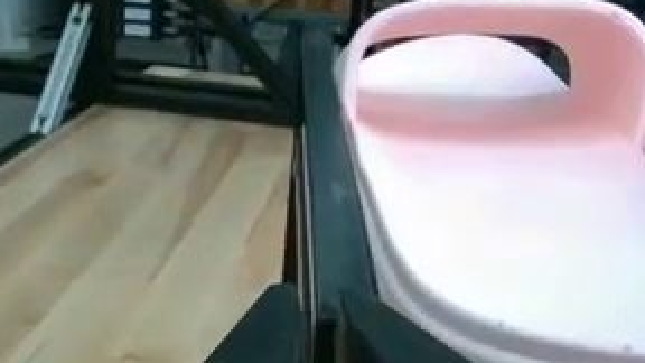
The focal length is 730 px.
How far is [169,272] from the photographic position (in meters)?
0.467

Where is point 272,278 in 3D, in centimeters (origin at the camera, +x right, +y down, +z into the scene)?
(-3.3, 6.3, 47.4)

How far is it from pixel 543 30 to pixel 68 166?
46.9cm

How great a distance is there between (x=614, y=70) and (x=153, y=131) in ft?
1.763

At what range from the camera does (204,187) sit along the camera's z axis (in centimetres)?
60.0

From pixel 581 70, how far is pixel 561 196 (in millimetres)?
56

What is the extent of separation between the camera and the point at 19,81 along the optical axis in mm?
785

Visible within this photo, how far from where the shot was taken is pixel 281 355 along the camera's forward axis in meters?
0.082

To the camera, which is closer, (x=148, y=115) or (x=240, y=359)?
(x=240, y=359)

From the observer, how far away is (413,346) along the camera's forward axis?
8.6cm

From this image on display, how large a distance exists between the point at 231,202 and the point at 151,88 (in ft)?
0.876

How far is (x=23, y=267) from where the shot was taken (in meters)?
0.454

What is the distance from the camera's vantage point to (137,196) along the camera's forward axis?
56.9cm

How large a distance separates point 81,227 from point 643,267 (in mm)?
417

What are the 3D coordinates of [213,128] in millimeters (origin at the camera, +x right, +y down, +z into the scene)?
(-110, -53, 737)

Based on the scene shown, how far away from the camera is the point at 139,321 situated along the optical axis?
0.412 metres

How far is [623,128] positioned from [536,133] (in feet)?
0.092

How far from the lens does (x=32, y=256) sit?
0.467 m

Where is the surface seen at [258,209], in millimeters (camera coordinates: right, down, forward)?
(-50, 22, 568)
